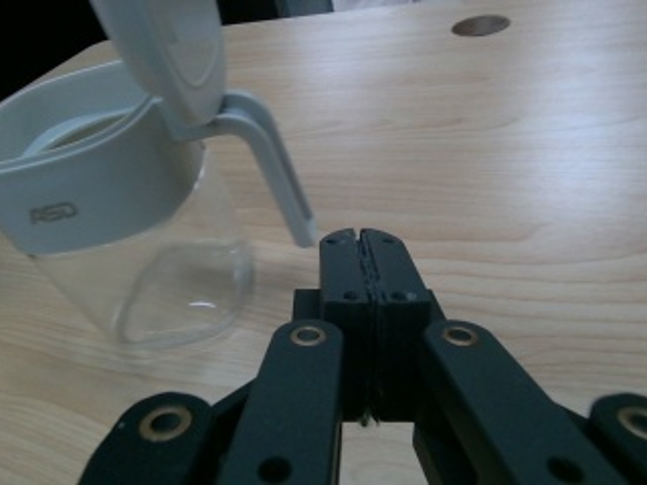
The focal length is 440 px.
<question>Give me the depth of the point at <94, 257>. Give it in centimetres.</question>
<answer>Maybe 16.4 centimetres.</answer>
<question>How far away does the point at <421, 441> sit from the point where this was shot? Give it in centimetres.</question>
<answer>7.5 centimetres from the camera.</answer>
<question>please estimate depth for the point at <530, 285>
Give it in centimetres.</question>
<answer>Its depth is about 18.3 centimetres.</answer>
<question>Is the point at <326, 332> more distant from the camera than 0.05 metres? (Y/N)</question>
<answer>Y.</answer>
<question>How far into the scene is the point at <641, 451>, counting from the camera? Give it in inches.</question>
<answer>2.0 inches or so.</answer>
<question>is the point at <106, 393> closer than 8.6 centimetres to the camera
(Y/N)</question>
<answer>N.</answer>
